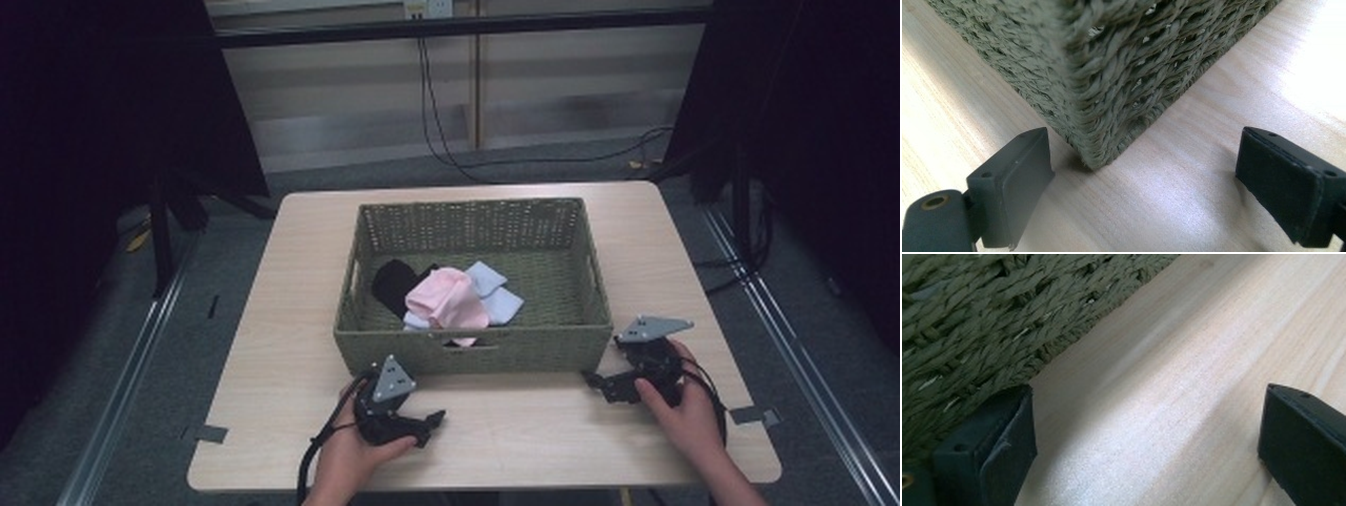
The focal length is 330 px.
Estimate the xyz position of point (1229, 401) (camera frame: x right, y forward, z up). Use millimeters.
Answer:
(37, 117, -7)

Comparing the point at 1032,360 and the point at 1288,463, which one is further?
the point at 1032,360

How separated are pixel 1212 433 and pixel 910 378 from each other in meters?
0.090

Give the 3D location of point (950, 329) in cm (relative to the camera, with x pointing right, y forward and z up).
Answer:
(-4.4, 8.3, 1.3)

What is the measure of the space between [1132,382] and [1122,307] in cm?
3.5

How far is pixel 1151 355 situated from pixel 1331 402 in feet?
0.212

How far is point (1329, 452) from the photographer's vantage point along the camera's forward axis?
0.067 metres

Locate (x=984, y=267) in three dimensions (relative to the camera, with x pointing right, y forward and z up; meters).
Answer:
(-0.034, 0.080, 0.027)

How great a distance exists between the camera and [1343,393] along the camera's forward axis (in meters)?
0.119

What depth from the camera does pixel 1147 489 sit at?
10.1 cm

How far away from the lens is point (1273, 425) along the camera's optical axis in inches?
3.40

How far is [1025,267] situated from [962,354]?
1.15 inches

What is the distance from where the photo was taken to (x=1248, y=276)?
147mm

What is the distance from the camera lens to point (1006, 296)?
90mm

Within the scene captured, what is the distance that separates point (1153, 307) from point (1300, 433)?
0.079 m

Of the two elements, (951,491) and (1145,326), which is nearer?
(951,491)

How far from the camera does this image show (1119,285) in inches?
5.02

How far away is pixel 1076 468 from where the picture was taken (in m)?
0.104

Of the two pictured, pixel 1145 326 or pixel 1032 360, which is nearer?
pixel 1032 360

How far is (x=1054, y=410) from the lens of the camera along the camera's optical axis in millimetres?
113

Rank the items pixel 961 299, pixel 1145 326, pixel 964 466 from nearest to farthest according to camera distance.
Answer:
pixel 964 466, pixel 961 299, pixel 1145 326

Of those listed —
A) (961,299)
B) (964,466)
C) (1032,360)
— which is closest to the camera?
(964,466)

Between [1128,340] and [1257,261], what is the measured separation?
0.074 m
